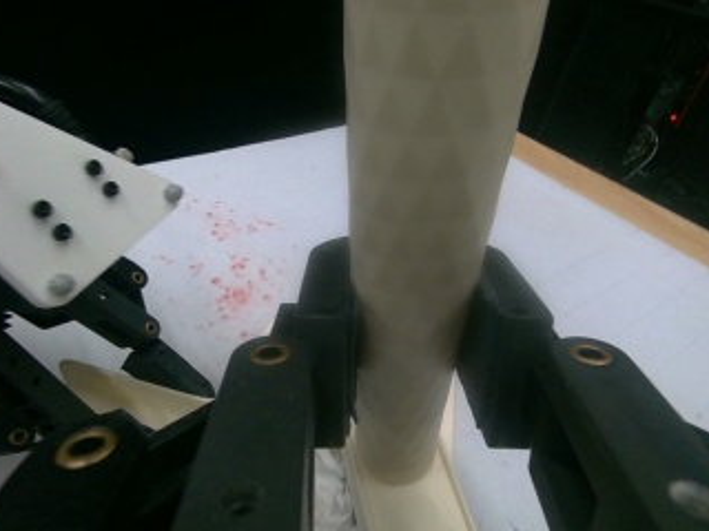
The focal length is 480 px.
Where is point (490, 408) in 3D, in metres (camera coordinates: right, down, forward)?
(0.023, 0.024, 0.080)

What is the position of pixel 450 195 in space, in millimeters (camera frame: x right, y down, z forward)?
(14, -10, 68)

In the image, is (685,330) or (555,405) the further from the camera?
(685,330)

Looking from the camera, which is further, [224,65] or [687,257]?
[224,65]

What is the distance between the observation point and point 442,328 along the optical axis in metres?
0.09

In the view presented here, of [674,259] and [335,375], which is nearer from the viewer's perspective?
[335,375]

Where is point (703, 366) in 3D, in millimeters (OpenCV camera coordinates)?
(214, 62, 289)

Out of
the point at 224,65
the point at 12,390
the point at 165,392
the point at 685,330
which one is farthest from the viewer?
the point at 224,65

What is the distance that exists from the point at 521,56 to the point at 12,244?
11.4 centimetres

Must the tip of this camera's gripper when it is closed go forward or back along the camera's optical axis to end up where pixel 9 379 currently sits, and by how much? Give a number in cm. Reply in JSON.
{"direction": "forward", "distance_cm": 4.2}

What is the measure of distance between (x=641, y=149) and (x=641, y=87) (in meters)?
0.26

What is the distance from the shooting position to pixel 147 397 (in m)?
0.21

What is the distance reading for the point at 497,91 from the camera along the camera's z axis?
6.0cm

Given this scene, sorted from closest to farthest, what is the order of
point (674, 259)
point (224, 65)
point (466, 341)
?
point (466, 341) < point (674, 259) < point (224, 65)

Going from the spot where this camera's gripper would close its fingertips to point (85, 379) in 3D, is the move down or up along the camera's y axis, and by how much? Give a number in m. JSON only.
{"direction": "down", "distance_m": 0.044}

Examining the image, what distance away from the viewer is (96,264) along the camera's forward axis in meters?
0.13

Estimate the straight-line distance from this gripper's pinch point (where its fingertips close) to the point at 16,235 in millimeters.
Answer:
90

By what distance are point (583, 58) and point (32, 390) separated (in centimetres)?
146.3

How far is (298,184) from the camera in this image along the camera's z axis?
1.340 feet

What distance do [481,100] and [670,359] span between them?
302mm

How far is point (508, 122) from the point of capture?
0.07 metres

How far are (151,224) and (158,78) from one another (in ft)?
2.39

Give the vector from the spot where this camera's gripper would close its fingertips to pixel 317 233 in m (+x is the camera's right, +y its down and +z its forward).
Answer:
(-0.038, -0.030, 0.245)

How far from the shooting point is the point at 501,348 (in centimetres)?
7.6

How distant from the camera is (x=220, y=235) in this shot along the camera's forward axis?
1.132 feet

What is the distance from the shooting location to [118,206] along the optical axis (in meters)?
0.14

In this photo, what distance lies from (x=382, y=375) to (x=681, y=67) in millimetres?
1872
